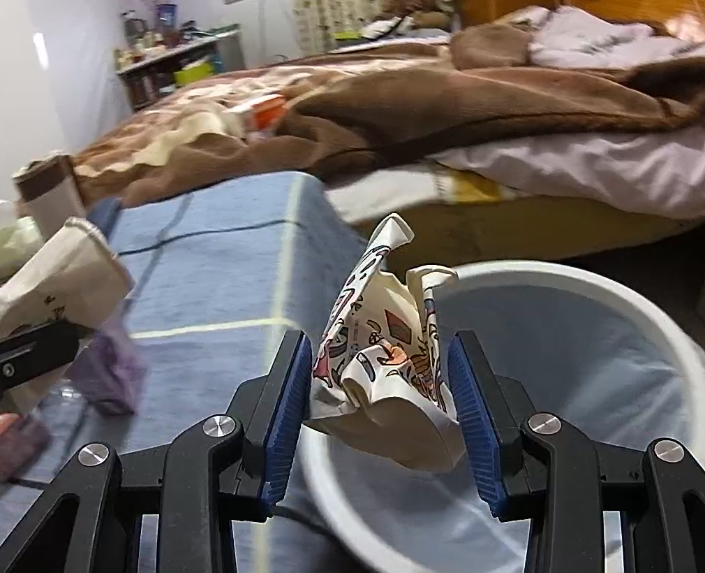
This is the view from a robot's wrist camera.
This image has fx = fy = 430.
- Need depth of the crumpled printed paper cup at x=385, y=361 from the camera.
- 4.6 inches
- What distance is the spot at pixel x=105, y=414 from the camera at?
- 10.8 inches
